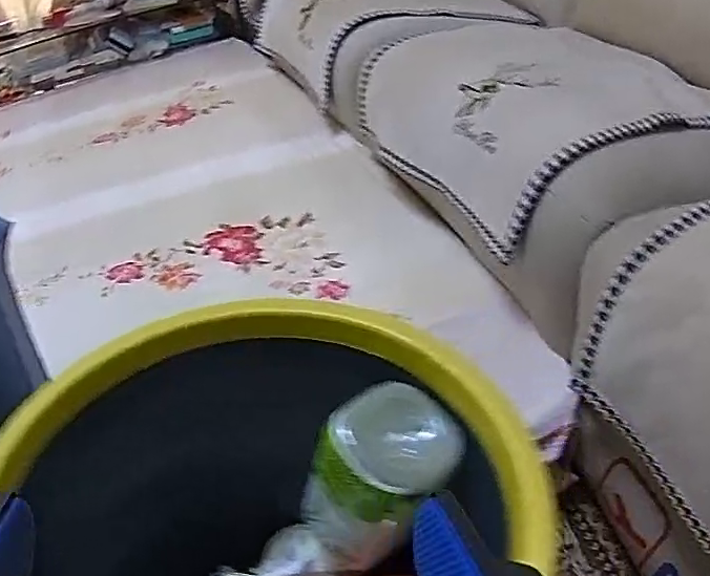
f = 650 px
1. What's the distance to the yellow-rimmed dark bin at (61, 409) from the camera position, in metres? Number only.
0.271
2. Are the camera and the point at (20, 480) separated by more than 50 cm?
No.
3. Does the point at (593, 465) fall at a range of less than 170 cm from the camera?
Yes.
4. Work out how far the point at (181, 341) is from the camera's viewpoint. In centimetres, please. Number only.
30.4
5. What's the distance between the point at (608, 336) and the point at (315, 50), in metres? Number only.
1.076
